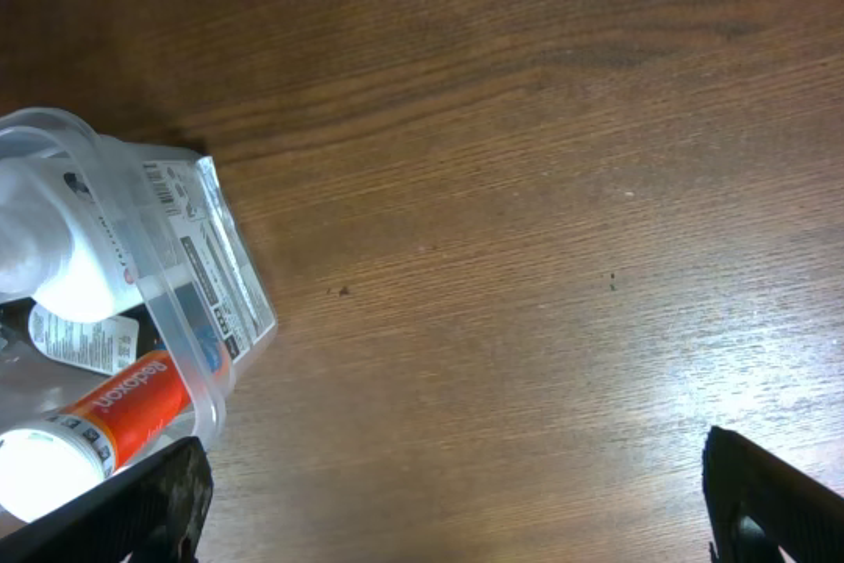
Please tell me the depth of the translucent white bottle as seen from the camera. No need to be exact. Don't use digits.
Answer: Sixteen centimetres
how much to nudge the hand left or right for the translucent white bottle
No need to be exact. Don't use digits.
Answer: Thirteen centimetres to the left
